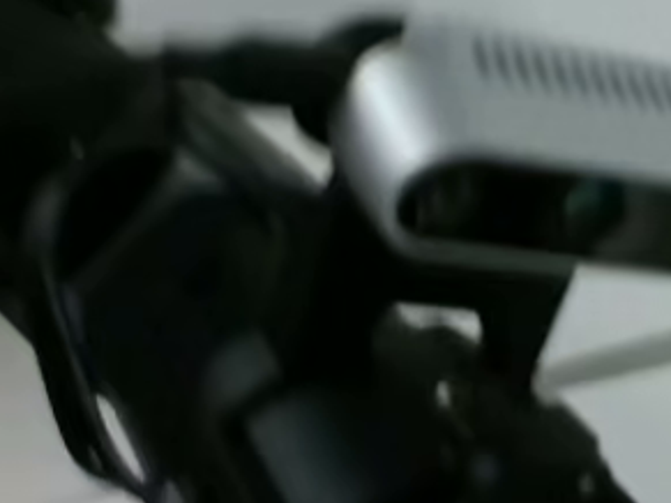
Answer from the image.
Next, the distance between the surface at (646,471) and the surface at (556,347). 0.144 m
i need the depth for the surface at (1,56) 0.284 m
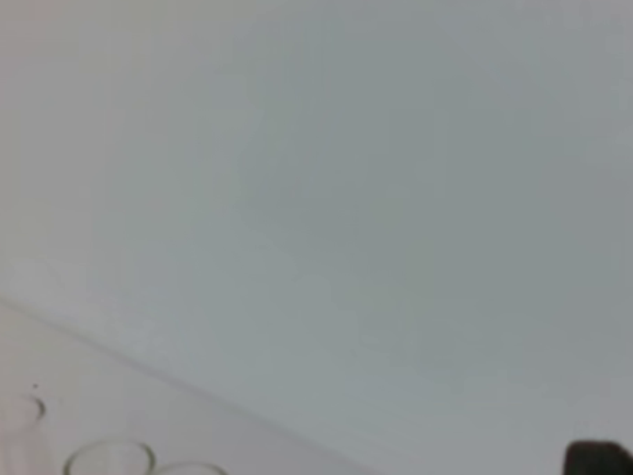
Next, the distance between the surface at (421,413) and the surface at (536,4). 0.179 m
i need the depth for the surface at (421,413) 0.373 m
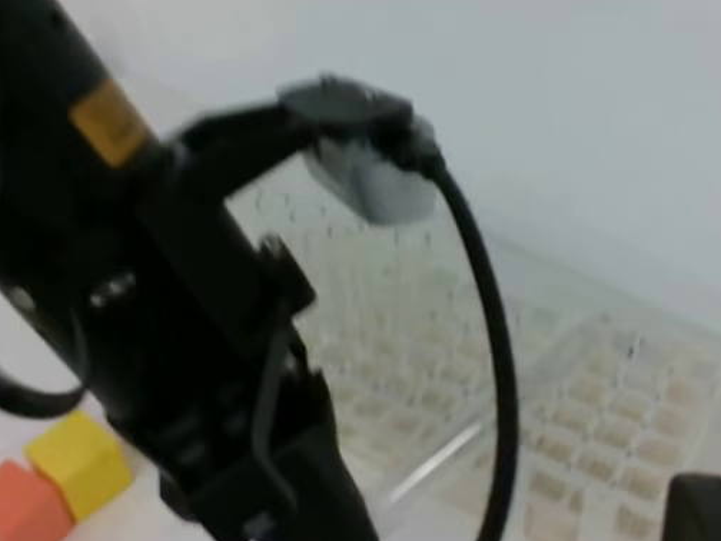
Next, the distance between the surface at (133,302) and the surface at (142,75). 0.638 m
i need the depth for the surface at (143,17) 0.765 m
